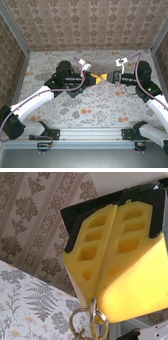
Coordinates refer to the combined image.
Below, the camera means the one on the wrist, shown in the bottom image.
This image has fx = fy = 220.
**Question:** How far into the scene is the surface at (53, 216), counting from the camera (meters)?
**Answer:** 0.661m

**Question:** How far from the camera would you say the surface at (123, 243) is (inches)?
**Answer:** 4.0in

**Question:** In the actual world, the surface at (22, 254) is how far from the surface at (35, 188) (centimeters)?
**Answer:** 21.2cm

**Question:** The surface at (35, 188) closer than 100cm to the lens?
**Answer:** yes

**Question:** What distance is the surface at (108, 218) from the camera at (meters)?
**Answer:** 0.116m

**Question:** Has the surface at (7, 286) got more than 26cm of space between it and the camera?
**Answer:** yes

